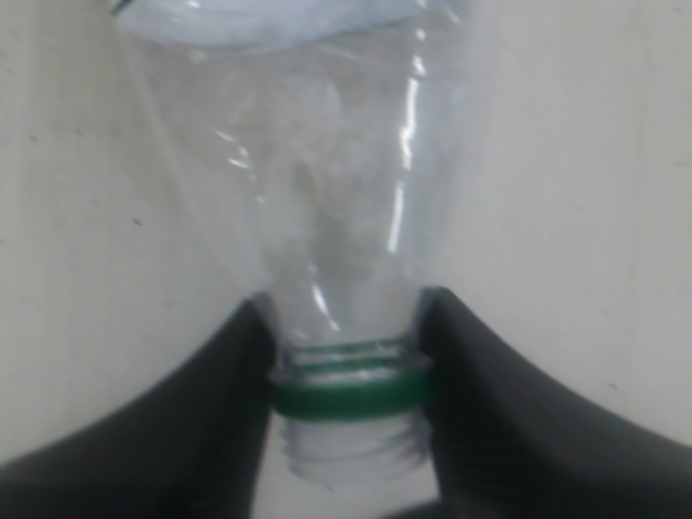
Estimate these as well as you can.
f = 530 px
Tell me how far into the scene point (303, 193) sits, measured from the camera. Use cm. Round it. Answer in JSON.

{"answer_cm": 13}

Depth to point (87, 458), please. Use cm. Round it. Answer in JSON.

{"answer_cm": 6}

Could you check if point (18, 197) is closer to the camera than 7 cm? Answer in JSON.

{"answer": false}

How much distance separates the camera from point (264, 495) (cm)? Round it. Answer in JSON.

{"answer_cm": 14}

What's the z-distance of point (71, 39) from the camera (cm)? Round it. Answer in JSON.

{"answer_cm": 14}

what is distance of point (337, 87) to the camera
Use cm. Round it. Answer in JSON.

{"answer_cm": 13}

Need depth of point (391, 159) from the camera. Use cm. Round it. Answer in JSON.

{"answer_cm": 13}

